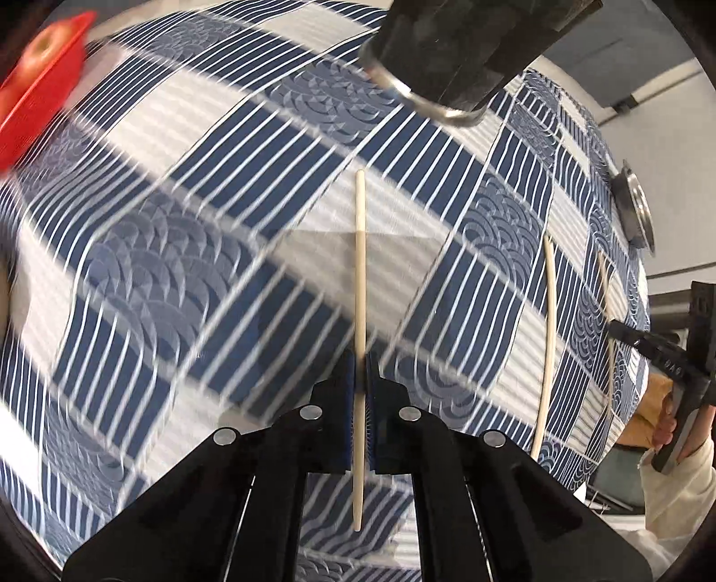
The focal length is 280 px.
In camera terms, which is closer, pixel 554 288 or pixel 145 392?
pixel 145 392

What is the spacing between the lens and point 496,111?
8.11 inches

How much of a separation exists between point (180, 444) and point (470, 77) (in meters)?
0.280

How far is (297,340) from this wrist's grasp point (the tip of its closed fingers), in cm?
3.2

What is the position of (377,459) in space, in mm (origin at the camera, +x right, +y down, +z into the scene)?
(7, 57, 81)

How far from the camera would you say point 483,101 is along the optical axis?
0.491 ft

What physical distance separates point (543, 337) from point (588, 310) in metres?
0.099

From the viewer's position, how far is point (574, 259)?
0.217m

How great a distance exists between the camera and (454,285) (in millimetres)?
167

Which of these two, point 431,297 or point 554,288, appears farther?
point 554,288

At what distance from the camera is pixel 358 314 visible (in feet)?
0.462

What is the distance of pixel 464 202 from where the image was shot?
0.177 metres

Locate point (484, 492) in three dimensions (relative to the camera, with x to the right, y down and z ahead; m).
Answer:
(0.038, 0.060, 0.060)

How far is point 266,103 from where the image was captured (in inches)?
5.64

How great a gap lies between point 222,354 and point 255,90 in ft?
0.555

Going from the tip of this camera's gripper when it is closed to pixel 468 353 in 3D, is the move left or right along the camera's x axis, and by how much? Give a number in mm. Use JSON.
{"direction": "right", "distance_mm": 72}

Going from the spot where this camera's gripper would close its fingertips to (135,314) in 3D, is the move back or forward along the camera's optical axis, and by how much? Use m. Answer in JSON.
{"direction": "back", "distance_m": 0.021}

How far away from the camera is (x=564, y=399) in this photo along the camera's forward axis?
19.7 cm

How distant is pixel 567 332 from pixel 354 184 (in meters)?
0.229

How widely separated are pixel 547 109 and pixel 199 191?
419mm

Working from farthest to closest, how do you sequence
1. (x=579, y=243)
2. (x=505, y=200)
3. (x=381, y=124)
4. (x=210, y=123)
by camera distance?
(x=579, y=243), (x=505, y=200), (x=381, y=124), (x=210, y=123)

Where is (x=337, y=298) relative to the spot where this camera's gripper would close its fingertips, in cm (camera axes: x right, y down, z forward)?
(-1.0, -3.1, 1.3)

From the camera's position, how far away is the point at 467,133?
0.187 metres

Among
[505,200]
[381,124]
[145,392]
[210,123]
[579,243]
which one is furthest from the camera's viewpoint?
[579,243]

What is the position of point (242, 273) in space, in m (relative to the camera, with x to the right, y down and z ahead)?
(-0.057, -0.009, 0.130)

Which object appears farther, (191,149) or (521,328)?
(521,328)

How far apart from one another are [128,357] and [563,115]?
556 mm
